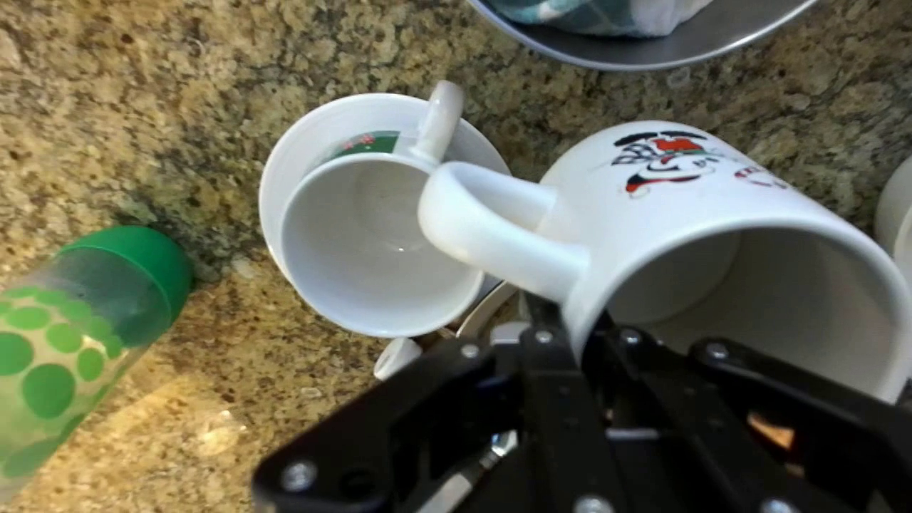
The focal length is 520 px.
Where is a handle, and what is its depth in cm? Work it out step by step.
Position in the image: (482, 207)
Edge pixels: (424, 188), (588, 261)
Apparent size = sqrt((588 - 424)**2 + (261 - 188)**2) = 180 px
Real size ~ 5.3 cm
Distance from the camera = focal length * real size / apparent size = 520 * 5.3 / 180 = 15.3 cm
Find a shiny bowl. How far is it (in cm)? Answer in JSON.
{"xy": [732, 22], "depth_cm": 21.4}
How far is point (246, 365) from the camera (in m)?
0.45
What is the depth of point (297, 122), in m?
0.34
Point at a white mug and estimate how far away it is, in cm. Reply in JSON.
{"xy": [660, 232], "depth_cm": 12.9}
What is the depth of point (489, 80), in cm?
33.0
